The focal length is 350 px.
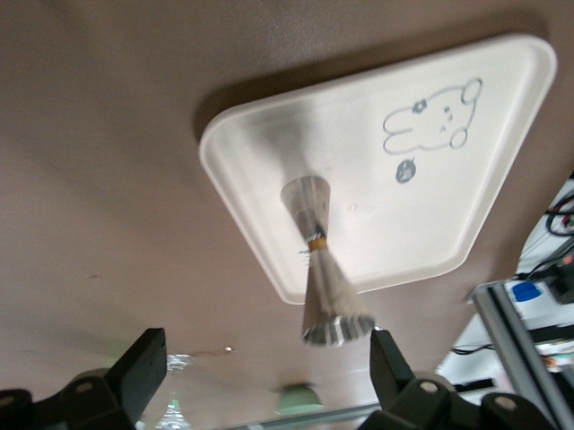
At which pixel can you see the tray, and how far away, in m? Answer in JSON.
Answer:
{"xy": [260, 162], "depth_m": 0.244}

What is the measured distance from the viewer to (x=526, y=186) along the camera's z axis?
1.039ft

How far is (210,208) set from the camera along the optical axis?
0.921 feet

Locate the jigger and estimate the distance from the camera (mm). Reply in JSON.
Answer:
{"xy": [323, 278], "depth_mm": 219}

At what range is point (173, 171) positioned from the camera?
0.242 m

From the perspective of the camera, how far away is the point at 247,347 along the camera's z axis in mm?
614

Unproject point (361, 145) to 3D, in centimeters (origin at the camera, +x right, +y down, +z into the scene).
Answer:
(5.1, -5.2, 24.5)

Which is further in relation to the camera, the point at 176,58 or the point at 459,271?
the point at 459,271

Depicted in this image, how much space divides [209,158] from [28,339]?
41.5 cm

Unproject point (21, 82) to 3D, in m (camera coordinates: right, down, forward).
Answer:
(-0.137, -0.070, 0.177)

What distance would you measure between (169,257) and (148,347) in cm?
21.1

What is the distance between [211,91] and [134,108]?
46 millimetres

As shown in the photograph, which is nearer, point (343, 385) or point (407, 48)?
point (407, 48)

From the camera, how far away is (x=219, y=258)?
34.8 cm

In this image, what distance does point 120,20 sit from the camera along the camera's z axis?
159 millimetres

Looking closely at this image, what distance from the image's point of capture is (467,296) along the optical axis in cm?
54.6

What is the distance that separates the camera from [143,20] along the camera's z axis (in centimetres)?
16.0

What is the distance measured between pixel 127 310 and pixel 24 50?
1.075 ft

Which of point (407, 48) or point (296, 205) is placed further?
point (296, 205)
